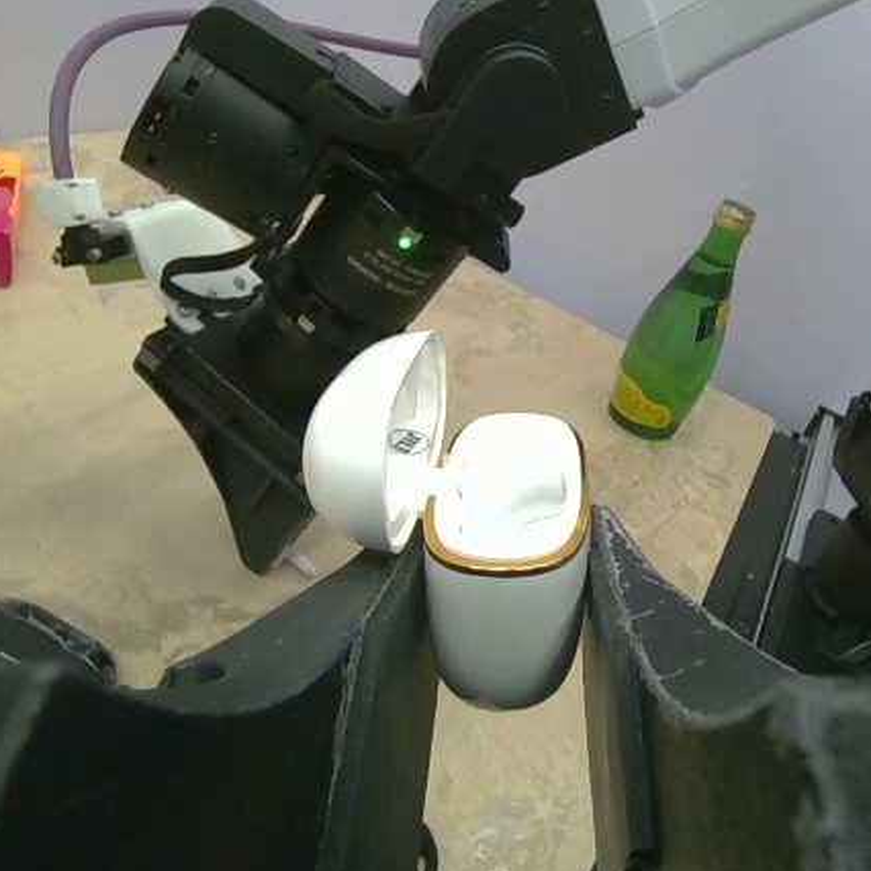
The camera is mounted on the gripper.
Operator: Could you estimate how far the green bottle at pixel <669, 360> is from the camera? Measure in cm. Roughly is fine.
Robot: 59 cm or so.
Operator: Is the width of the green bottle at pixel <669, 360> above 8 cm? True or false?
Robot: false
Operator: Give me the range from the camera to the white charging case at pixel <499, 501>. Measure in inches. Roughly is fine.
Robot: It's 4 in away.
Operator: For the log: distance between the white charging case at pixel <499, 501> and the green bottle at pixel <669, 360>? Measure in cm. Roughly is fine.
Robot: It's about 49 cm.
